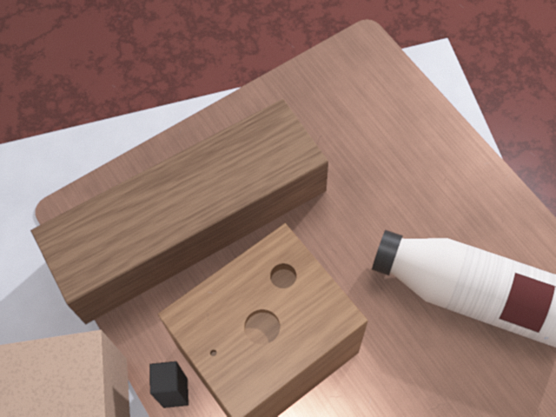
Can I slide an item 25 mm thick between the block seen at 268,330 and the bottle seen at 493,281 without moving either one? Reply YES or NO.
YES
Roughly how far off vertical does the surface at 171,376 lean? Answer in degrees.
88
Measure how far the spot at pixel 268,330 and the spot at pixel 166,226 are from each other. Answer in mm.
110
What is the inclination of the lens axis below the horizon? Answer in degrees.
65
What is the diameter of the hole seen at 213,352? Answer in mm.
4
